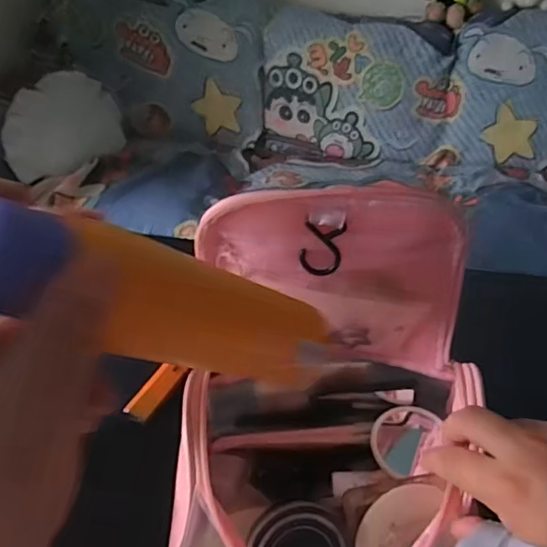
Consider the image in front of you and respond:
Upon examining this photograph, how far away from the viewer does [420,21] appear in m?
1.556

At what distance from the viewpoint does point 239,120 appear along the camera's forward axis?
1738 millimetres

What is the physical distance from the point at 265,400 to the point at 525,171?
1397 mm

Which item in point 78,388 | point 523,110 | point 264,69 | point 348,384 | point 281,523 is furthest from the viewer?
point 264,69

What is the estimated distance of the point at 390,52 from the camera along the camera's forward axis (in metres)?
1.528

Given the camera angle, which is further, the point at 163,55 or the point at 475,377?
the point at 163,55

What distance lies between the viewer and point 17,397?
0.153m

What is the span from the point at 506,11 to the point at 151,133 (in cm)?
114.8

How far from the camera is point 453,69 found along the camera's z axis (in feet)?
5.037

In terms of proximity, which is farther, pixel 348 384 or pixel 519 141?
pixel 519 141

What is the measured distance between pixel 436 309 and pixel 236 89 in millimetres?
1449

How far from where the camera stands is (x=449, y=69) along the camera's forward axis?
1.540 m

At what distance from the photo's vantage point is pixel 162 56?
5.545 ft

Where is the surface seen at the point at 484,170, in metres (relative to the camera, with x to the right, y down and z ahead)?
(0.630, -0.307, 1.553)

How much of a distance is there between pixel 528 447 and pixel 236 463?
0.236 m

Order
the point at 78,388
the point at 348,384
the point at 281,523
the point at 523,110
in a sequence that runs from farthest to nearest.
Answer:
1. the point at 523,110
2. the point at 348,384
3. the point at 281,523
4. the point at 78,388

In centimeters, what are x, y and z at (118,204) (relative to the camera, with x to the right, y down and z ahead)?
(-40.5, -18.1, 146.5)

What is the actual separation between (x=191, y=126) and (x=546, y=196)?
1106mm

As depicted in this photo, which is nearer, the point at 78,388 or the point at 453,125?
the point at 78,388

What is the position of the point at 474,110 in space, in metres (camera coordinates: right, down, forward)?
(0.596, -0.484, 1.547)

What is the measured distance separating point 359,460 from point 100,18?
1.667 meters

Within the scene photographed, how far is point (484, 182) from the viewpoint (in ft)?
4.902

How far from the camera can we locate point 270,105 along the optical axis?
1.695 meters
